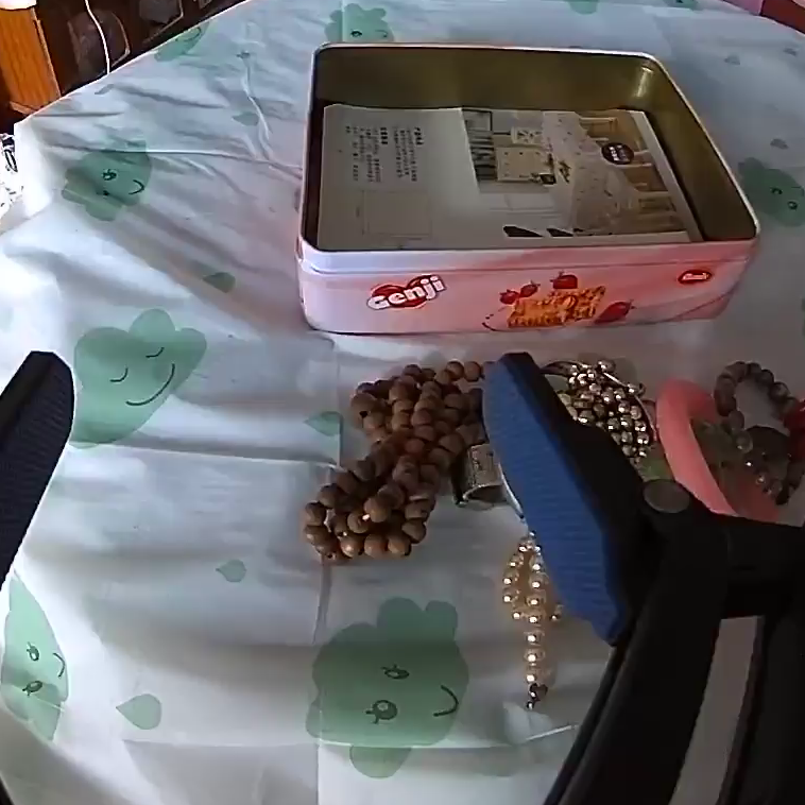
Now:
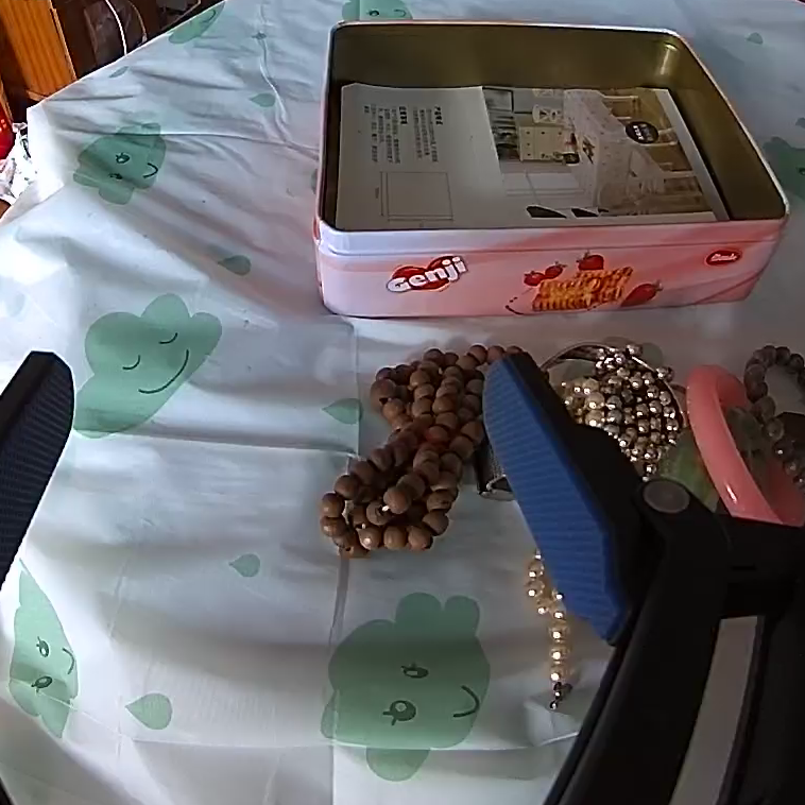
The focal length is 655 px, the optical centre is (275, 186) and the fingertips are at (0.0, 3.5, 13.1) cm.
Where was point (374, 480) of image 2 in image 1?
[355, 490]
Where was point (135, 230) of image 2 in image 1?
[122, 247]
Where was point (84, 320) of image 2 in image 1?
[72, 333]
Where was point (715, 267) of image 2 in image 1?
[687, 285]
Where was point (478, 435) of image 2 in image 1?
[455, 447]
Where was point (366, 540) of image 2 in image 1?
[348, 547]
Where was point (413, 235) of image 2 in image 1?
[393, 254]
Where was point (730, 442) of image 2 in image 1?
[698, 455]
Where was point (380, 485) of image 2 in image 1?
[361, 495]
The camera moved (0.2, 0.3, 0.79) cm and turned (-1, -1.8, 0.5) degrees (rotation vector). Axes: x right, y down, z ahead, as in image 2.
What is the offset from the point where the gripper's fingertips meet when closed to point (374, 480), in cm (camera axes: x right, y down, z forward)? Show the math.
In image 1: (355, 490)
Lens distortion: too large to triangulate
Estimated depth: about 17.2 cm
Right of the camera: about 2.8 cm
Down from the camera: about 8.4 cm
From the fingertips = (right, down, depth) - fingertips = (2.8, 8.4, 17.2) - (0.0, 3.5, 13.1) = (2.8, 4.9, 4.1) cm
Between the fingers? no
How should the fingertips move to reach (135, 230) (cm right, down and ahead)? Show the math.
In image 1: (122, 247)
Lens distortion: small
With the camera's turn undone = (122, 247) rotated by (1, 1.8, -0.5) degrees = (144, 236)
Shift in x = 144 - 135 = 9 px, too small to triangulate
Estimated depth: about 27.2 cm
Right of the camera = (x - centre x) * depth / focal length = (135 - 275) * 27.2 / 655 = -5.8 cm
Down from the camera = (y - centre y) * depth / focal length = (230 - 186) * 27.2 / 655 = 1.8 cm
From the fingertips = (right, down, depth) - fingertips = (-5.8, 1.8, 27.2) - (0.0, 3.5, 13.1) = (-5.8, -1.7, 14.1) cm
Between the fingers? no
